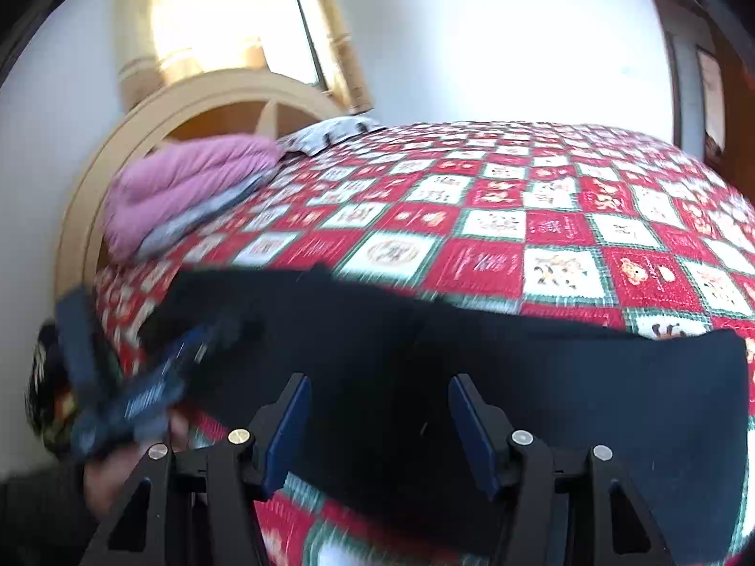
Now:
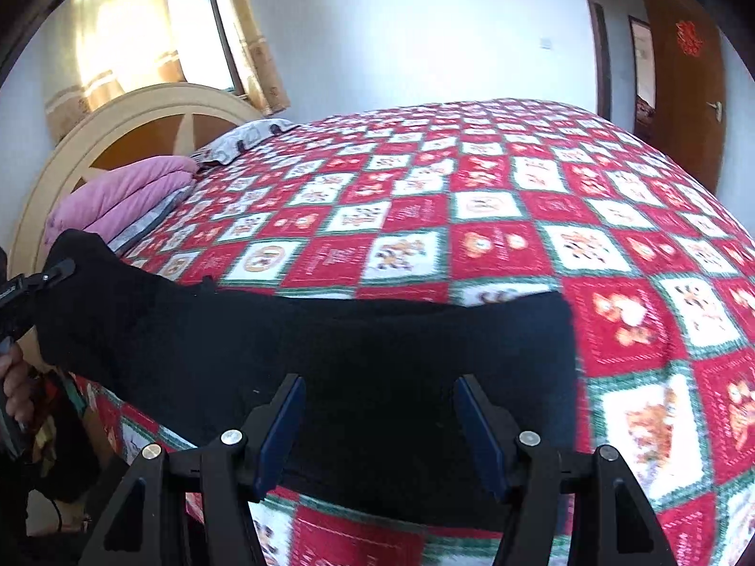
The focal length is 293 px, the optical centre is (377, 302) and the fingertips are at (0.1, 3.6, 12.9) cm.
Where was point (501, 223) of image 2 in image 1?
[646, 252]
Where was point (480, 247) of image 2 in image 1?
[637, 274]
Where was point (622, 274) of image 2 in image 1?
[746, 318]
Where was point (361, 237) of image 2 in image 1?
[507, 245]
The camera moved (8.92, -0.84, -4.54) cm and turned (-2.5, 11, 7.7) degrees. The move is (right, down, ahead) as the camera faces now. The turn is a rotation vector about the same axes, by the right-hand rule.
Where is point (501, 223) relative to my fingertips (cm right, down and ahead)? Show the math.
In image 1: (646, 252)
Lens distortion: too large to triangulate
Estimated depth ≈ 29.1 cm
Right of the camera ≈ 13.6 cm
Down from the camera ≈ -8.6 cm
Offset = (right, down, depth) - fingertips = (13.6, -8.6, 29.1) - (0.1, 3.6, 12.9) = (13.5, -12.2, 16.2) cm
Between the fingers? no
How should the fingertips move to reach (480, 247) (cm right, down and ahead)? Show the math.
In image 1: (637, 274)
Lens distortion: too large to triangulate
Estimated depth ≈ 26.7 cm
Right of the camera ≈ 9.9 cm
Down from the camera ≈ -5.3 cm
Offset = (right, down, depth) - fingertips = (9.9, -5.3, 26.7) - (0.1, 3.6, 12.9) = (9.8, -8.9, 13.8) cm
Between the fingers? no
